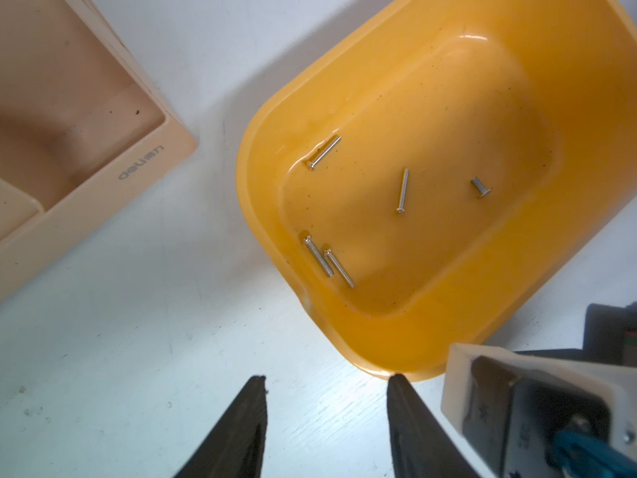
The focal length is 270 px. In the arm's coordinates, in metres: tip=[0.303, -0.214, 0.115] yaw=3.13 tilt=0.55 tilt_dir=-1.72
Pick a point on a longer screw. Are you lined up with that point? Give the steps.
Longer screw: at (308, 239)
Spot straight below the gripper: (324, 347)
Offset right in the picture ~ -0.008 m
Offset up in the picture ~ 0.055 m
Picture right, in the arm's axes = (cos(yaw), sin(yaw)) = (cos(3.13), sin(3.13)) = (-1.000, 0.012)
Picture up, in the arm's axes = (-sin(yaw), cos(yaw)) = (-0.012, -1.000)
Move = offset right * picture right + offset up * picture up = -0.008 * (-1.000, 0.012) + 0.055 * (-0.012, -1.000) = (0.007, -0.055) m
Goal = tip + move = (0.303, -0.214) + (0.007, -0.055) = (0.310, -0.269) m
Distance to move = sqrt(0.007**2 + (-0.055)**2) = 0.055 m
Lined up (within 0.02 m)? 0.055 >= 0.02, so no
